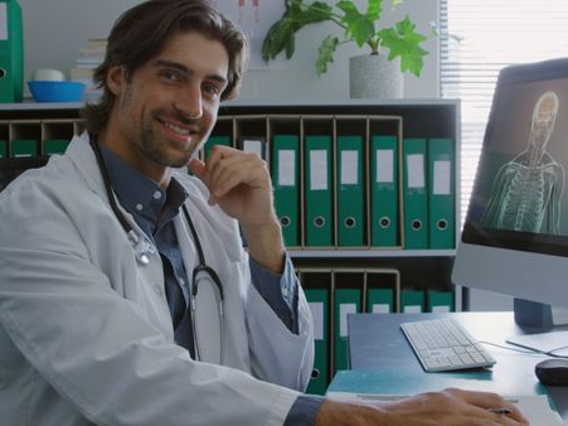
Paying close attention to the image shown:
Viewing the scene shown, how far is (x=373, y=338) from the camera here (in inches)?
52.6

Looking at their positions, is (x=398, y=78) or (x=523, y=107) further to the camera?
(x=398, y=78)

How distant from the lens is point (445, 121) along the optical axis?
2.34 m

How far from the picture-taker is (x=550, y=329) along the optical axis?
1.41 meters

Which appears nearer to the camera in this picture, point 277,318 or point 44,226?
point 44,226

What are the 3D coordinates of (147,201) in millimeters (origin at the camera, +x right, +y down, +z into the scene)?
(-242, -21, 1262)

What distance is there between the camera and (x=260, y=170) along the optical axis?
1279 mm

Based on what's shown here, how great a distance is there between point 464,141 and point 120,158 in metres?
1.76

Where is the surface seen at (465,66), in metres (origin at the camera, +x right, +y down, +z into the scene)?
(0.71, -0.58, 2.72)

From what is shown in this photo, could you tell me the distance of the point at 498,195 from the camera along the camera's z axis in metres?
1.38

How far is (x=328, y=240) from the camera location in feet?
7.37

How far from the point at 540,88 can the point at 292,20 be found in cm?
128

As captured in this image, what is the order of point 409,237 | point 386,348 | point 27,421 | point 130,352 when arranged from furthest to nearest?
1. point 409,237
2. point 386,348
3. point 27,421
4. point 130,352

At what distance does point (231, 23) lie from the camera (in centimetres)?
135

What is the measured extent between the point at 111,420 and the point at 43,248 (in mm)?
245

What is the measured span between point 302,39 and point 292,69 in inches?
4.6

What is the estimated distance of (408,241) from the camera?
2.22 m

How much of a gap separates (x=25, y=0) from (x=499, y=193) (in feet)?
6.74

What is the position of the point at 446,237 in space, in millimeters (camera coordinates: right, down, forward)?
(521, 79, 2220)

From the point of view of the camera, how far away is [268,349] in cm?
128

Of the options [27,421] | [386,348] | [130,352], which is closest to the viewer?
[130,352]

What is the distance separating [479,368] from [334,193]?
1164 millimetres

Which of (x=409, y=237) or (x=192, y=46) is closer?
(x=192, y=46)
